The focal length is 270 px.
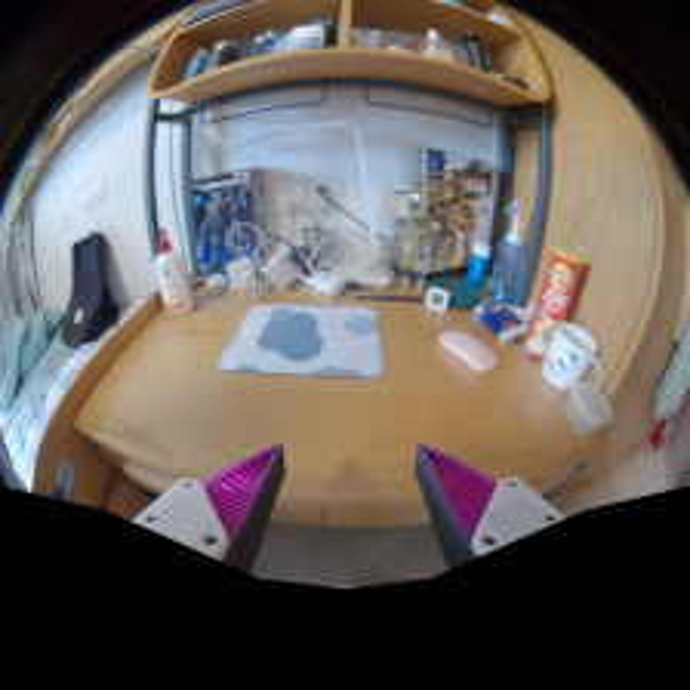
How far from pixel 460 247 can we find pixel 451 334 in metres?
0.308

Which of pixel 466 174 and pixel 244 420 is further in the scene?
pixel 466 174

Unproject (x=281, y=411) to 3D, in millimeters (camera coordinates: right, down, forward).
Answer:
(-83, 87, 337)

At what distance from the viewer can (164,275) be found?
488 mm

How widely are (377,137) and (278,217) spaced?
35.2 centimetres

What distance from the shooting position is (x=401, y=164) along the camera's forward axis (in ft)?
1.907

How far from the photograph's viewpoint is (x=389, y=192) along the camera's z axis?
58.8 cm

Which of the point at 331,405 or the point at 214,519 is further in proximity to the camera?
the point at 331,405

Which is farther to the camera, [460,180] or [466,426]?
[460,180]

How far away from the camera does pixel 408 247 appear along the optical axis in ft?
1.983

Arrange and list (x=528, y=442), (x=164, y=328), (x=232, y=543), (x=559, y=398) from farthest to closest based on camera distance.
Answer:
(x=164, y=328) > (x=559, y=398) > (x=528, y=442) > (x=232, y=543)

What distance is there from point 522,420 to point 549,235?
1.381 ft

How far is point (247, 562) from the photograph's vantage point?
7.0cm

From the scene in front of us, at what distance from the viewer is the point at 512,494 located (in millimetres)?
82

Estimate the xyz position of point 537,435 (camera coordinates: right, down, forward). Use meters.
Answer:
(0.266, 0.127, 0.285)

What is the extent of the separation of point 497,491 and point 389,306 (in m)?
0.510

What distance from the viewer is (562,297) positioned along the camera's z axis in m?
0.349

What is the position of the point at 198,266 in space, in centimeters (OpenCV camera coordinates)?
(-43.2, -22.9, 68.6)

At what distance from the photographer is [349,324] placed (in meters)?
0.508

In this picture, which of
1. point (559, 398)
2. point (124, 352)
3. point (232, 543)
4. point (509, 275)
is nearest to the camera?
point (232, 543)

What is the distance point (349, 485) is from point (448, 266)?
2.003ft

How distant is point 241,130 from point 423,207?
54.2cm

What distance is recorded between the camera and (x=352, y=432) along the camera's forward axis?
1.020 ft
